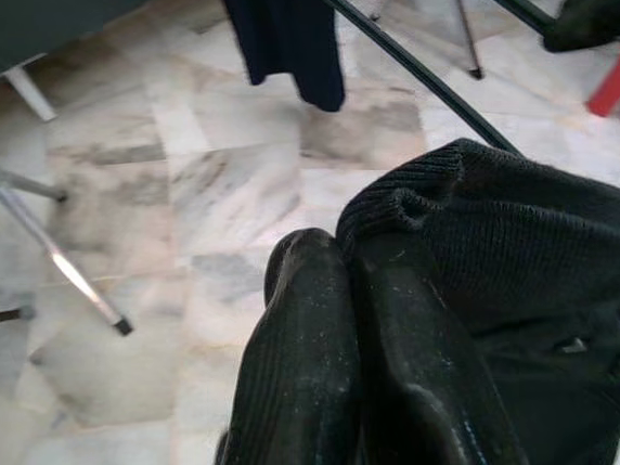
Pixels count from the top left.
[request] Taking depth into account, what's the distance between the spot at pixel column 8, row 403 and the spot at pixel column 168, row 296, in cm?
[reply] I'd say 35.0 cm.
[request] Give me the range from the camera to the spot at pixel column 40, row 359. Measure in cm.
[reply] 88.5 cm.
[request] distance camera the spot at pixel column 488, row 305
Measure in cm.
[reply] That's 10.4 cm.
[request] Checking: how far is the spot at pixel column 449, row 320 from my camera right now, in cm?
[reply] Close to 6.2 cm.
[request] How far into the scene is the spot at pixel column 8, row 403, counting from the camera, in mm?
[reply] Close to 849 mm.
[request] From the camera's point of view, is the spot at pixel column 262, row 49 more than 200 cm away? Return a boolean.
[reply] False
